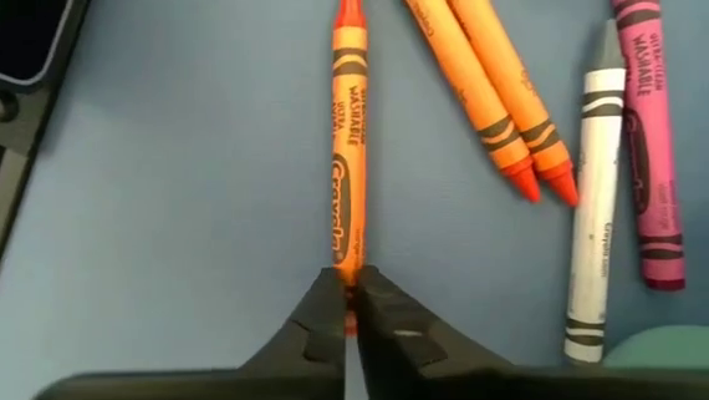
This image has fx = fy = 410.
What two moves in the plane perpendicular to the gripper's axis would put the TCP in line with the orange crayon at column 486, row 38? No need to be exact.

right: 3 cm / up: 6 cm

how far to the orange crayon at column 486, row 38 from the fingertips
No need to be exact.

7 cm

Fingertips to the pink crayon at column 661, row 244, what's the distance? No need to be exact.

8 cm

